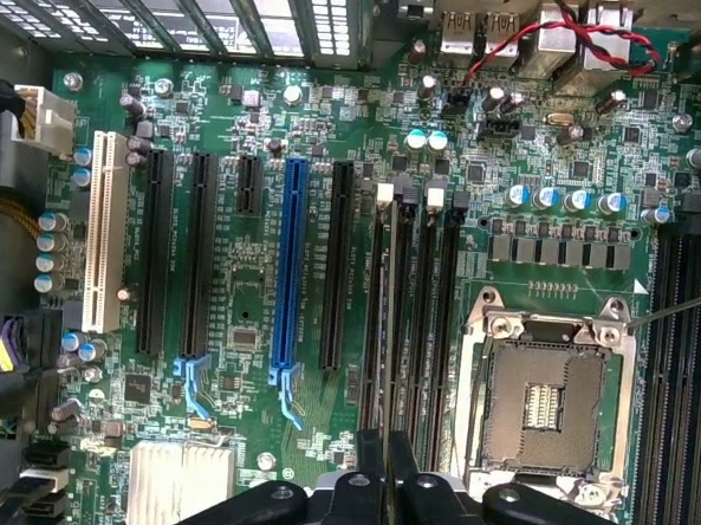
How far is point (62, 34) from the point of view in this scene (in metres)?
0.19

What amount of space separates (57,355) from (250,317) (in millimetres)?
90

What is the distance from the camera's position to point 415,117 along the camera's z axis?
207 mm

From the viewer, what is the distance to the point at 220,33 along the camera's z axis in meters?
0.19

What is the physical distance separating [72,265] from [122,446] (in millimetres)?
86

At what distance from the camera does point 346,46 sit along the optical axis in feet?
0.61

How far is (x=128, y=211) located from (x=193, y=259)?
4.0 centimetres

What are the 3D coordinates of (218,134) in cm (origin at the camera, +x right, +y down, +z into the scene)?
(-6.0, -5.8, 20.9)

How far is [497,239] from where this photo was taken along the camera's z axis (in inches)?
7.93

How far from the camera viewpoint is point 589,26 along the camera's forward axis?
0.17 m

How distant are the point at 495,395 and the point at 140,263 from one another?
0.17 m

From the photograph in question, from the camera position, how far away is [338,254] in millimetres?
202

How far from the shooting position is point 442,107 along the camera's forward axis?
0.656 ft

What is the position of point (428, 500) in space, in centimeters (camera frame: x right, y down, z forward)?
(1.7, 5.1, 9.9)

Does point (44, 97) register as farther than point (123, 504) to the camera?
No

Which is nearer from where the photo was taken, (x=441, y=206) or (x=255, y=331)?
(x=441, y=206)

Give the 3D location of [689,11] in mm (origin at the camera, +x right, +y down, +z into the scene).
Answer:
(129, -96, 178)

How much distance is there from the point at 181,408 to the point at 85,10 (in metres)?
0.17

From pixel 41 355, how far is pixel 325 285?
0.13 metres

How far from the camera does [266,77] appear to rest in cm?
20.8
